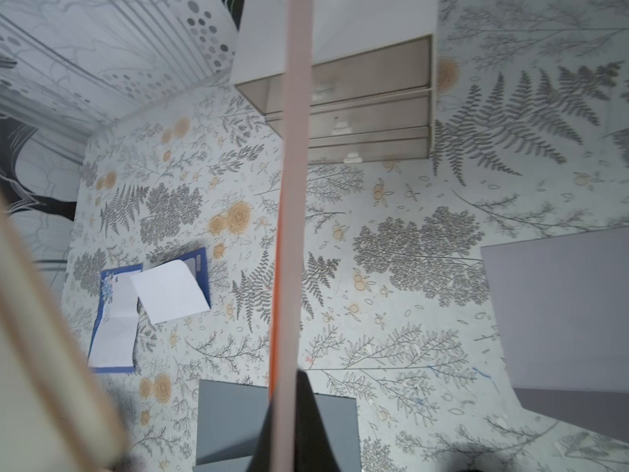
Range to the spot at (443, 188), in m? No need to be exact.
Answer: 0.28
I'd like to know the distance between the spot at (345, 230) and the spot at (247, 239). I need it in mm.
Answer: 140
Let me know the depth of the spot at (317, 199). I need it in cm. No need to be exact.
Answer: 33
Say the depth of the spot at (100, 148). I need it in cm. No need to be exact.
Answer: 56
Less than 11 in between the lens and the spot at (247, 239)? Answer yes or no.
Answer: no
